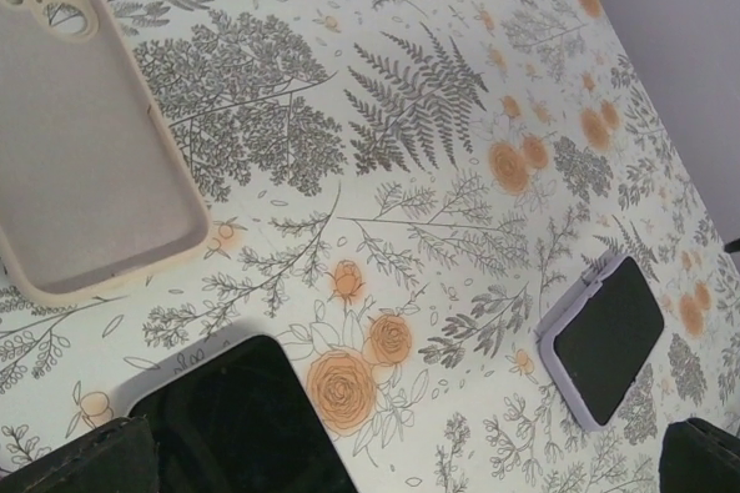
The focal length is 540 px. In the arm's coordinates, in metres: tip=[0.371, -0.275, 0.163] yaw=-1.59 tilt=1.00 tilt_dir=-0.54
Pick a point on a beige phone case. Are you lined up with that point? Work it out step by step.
Beige phone case: at (24, 70)
Spot straight below the gripper: (178, 463)
Gap right in the picture ≈ -0.082 m
Gap up in the picture ≈ 0.148 m
Picture right, in the arm's axes = (cos(yaw), sin(yaw)) = (cos(-1.59), sin(-1.59)) = (-0.019, -1.000)
Picture up, in the arm's axes = (-sin(yaw), cos(yaw)) = (1.000, -0.019)
Move = gap right * picture right + gap up * picture up = -0.082 * (-0.019, -1.000) + 0.148 * (1.000, -0.019) = (0.150, 0.079) m
New position = tip + move = (0.371, -0.275) + (0.150, 0.079) = (0.521, -0.196) m
Length of the move = sqrt(0.150^2 + 0.079^2) = 0.170 m
Lined up (within 0.02 m)? 0.170 >= 0.02, so no
